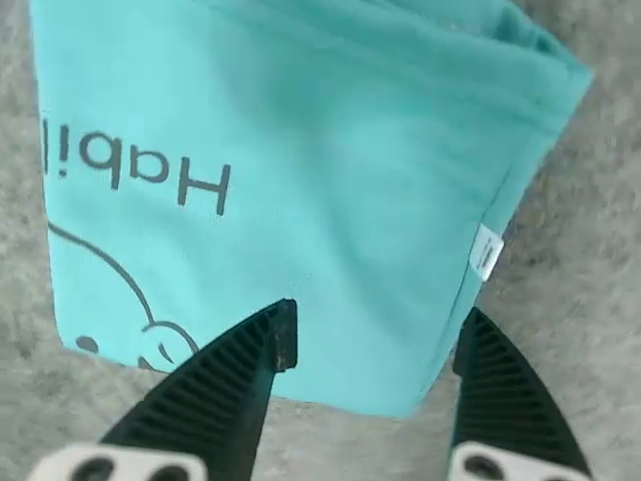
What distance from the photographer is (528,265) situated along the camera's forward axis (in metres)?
0.184

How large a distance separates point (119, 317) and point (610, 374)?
0.215 metres

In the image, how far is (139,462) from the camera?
72 mm

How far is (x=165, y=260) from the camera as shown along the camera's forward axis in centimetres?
17.1

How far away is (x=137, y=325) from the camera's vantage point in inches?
7.23

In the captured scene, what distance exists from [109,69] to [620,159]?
0.589ft

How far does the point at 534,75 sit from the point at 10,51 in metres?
0.175

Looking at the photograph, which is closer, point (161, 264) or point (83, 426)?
point (161, 264)

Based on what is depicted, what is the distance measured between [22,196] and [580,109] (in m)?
0.213

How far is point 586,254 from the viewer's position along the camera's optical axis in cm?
18.1

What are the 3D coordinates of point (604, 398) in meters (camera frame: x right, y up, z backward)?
(0.128, -0.073, -0.210)

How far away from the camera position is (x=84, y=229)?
6.57 inches

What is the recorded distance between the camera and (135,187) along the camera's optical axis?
16.1 centimetres

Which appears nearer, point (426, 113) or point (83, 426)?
point (426, 113)

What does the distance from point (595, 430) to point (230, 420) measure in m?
0.204

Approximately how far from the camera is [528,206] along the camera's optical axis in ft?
0.572

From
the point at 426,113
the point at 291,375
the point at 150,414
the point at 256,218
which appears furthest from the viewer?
the point at 291,375

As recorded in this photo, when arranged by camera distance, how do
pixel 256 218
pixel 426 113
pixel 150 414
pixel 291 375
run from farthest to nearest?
pixel 291 375, pixel 256 218, pixel 426 113, pixel 150 414

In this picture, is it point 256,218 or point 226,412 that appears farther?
point 256,218

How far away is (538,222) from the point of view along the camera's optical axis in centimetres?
17.7

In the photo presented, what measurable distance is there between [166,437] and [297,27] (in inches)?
4.55

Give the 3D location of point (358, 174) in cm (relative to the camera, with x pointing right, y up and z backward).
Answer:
(1.0, 2.3, -15.4)

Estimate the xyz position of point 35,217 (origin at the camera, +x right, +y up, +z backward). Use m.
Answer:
(-0.119, 0.009, -0.183)
